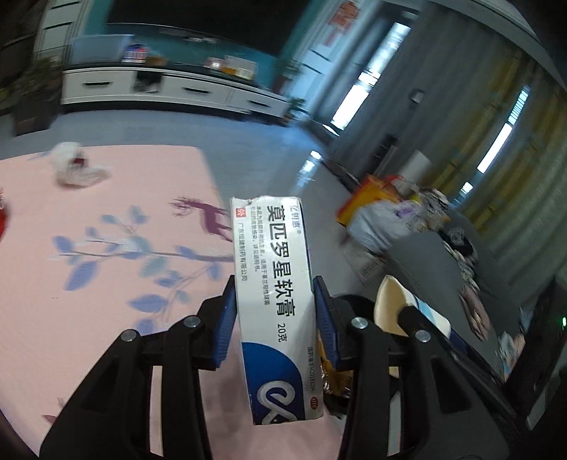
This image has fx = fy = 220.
Find the distance between the surface at (189, 180) and the camera.
A. 0.25 metres
B. 0.40 metres
B.
Is the surface at (369, 258) nearer the camera than the surface at (335, 158) is?
A. Yes
B. No
A.
Of the two, the surface at (301, 164) and the surface at (366, 75), which is closest to the camera?
A. the surface at (301, 164)
B. the surface at (366, 75)
A.
Please give distance of the surface at (189, 180) from the surface at (366, 75).
A. 2.78 metres
B. 4.23 metres
A.
How long would a straight line from the surface at (369, 258) to the surface at (335, 158) be?
A. 1.48 metres
B. 0.73 metres
A.
So how much further back is the surface at (273, 42) than the surface at (209, 368), then?
A. 2.33 metres
B. 0.90 metres
C. 1.45 metres
C.
